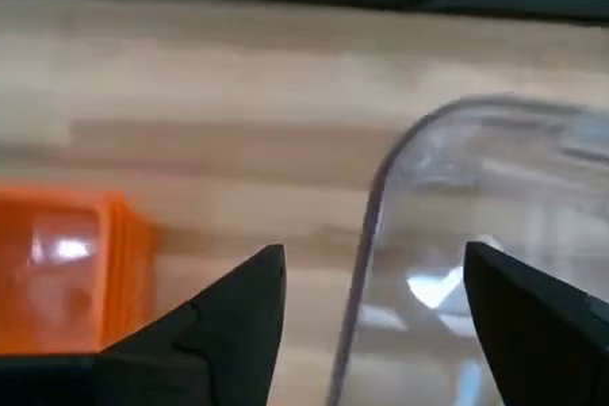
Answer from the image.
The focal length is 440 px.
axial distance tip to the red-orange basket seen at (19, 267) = 108 millimeters
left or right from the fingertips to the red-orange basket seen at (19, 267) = Left
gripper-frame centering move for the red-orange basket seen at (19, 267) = Left: 184 millimeters, then down: 69 millimeters
